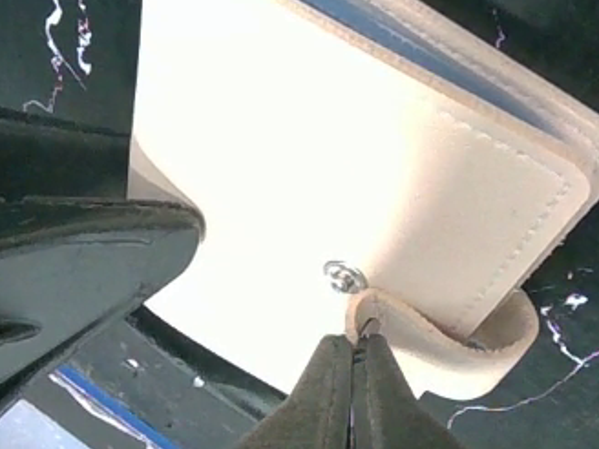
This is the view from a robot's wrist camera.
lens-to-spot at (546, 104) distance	0.112 metres
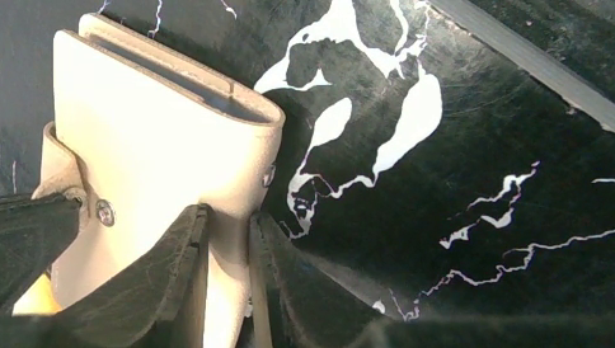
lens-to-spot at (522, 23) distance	0.115 metres
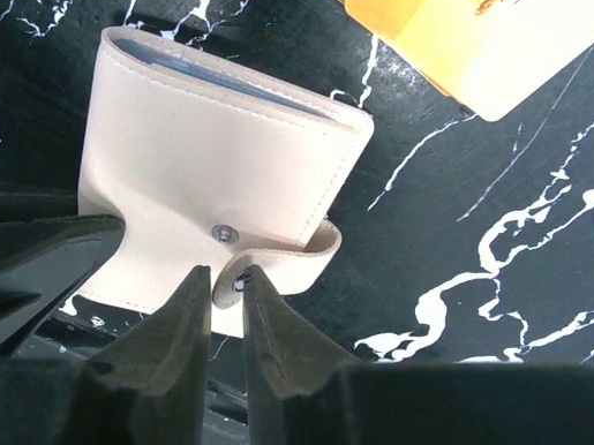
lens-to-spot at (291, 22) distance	0.130 metres
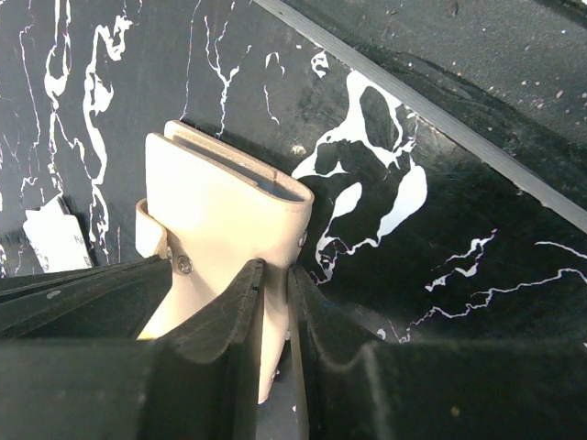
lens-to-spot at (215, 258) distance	0.157 metres
